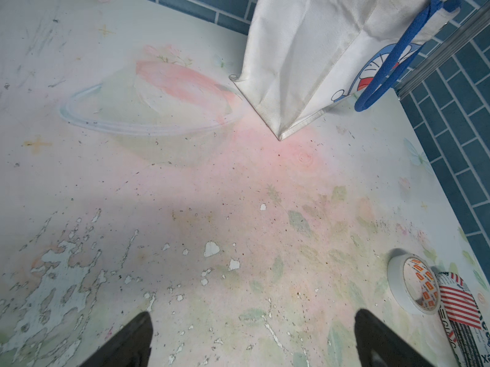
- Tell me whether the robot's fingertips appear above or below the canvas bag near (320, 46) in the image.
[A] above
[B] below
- [B] below
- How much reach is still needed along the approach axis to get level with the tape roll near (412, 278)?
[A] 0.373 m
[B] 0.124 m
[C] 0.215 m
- [C] 0.215 m
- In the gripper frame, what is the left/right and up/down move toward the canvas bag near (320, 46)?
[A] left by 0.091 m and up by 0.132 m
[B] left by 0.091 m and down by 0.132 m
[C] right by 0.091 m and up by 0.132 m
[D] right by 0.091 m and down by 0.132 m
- [C] right by 0.091 m and up by 0.132 m
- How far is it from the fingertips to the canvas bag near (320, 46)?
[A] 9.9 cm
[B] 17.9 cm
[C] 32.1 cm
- [C] 32.1 cm
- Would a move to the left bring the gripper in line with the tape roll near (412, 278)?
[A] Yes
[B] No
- [B] No
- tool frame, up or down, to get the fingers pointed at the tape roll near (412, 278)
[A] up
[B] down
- [B] down
